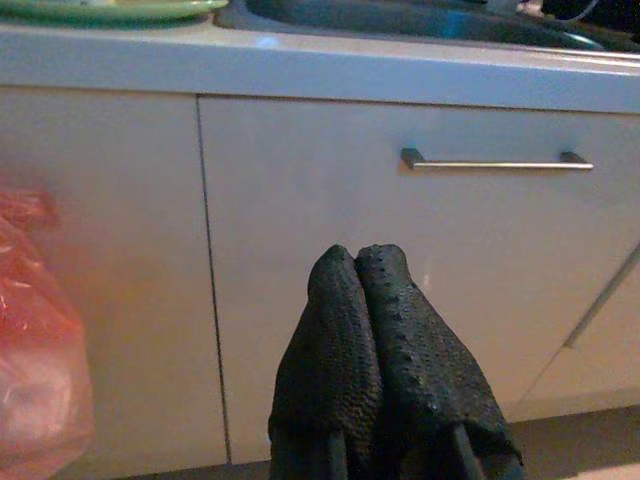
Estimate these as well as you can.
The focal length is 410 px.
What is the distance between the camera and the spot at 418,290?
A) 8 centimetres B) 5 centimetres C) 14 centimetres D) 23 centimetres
A
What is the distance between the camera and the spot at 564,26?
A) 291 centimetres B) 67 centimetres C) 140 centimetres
B
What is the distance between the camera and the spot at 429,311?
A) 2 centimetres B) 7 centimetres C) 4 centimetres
B
